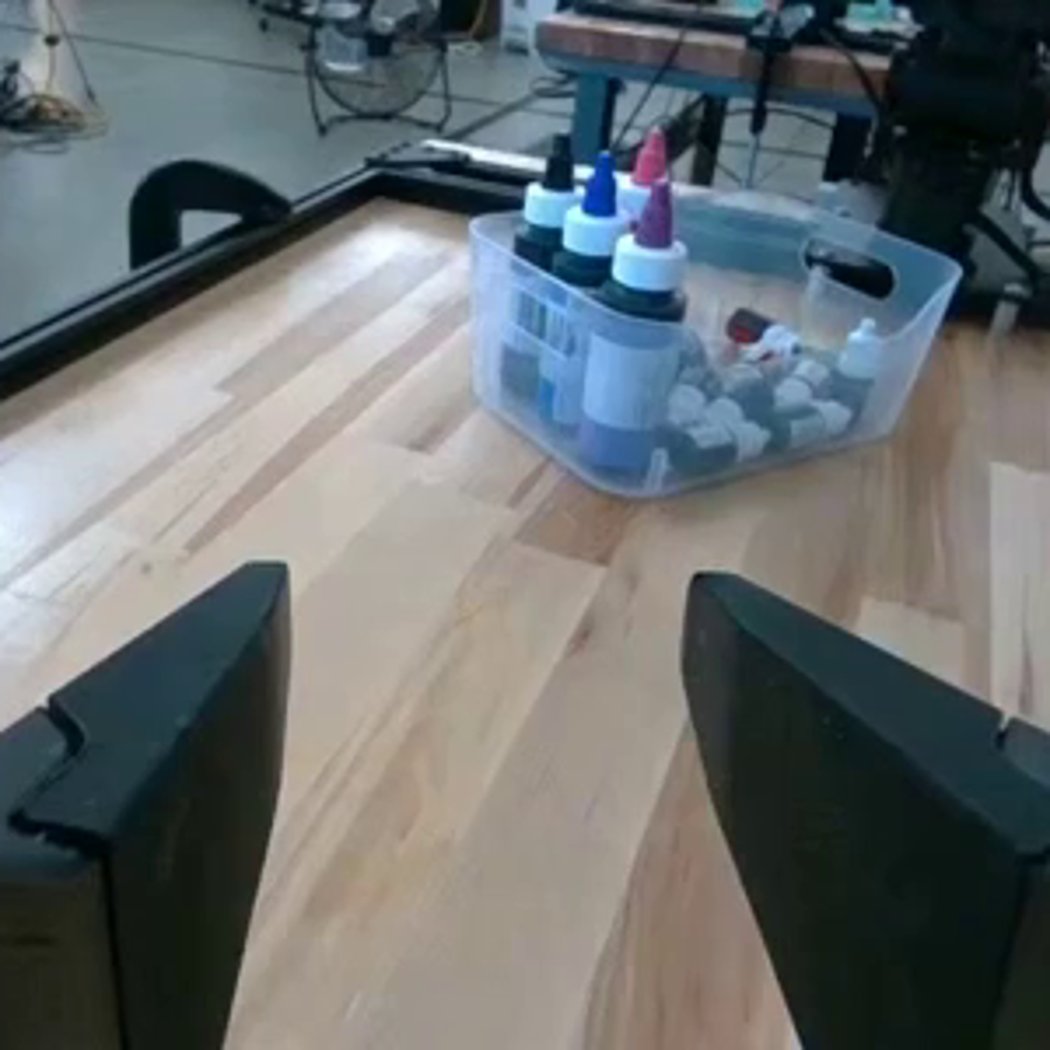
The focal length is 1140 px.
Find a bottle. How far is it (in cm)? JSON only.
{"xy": [635, 348], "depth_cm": 44.5}
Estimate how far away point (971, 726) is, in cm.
7.2
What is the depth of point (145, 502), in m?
0.446
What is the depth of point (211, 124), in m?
4.089
